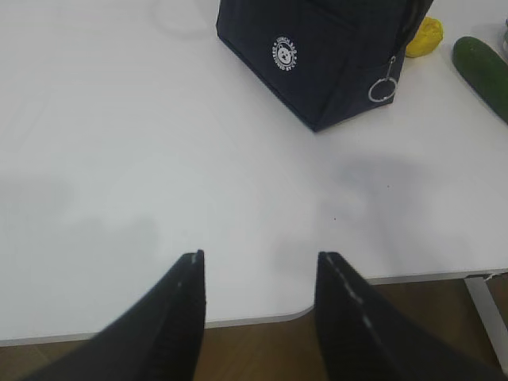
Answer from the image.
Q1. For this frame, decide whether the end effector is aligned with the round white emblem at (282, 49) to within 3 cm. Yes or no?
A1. no

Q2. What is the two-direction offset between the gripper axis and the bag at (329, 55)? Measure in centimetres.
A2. right: 6.4 and up: 4.8

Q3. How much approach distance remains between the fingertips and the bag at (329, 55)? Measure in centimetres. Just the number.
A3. 27.0

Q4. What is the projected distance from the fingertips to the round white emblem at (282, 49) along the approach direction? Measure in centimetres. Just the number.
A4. 31.1

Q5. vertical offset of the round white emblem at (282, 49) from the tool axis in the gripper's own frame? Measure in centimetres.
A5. up: 5.1

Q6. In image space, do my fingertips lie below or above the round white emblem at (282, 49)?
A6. below

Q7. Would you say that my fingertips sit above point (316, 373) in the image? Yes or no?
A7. yes

